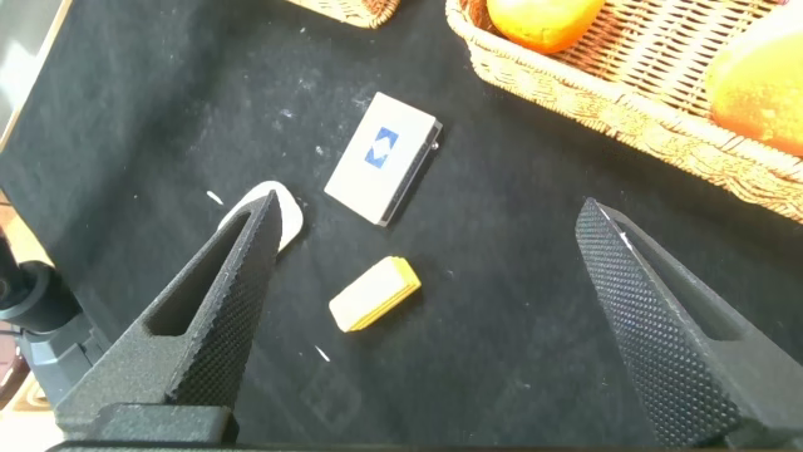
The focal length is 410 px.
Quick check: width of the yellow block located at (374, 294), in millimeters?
35 mm.

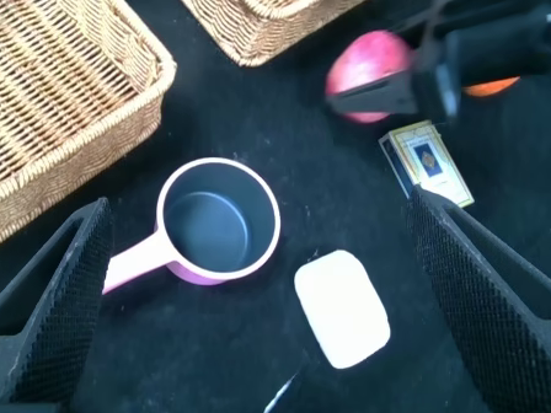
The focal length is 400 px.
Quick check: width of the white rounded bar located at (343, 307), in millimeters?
60 mm.

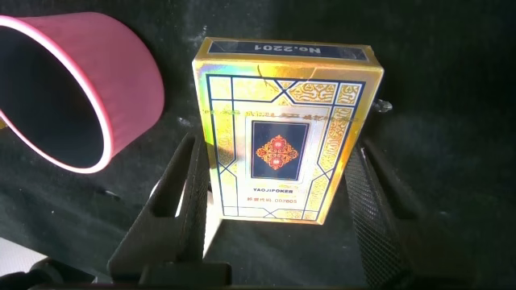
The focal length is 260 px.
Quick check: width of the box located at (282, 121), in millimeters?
67 mm.

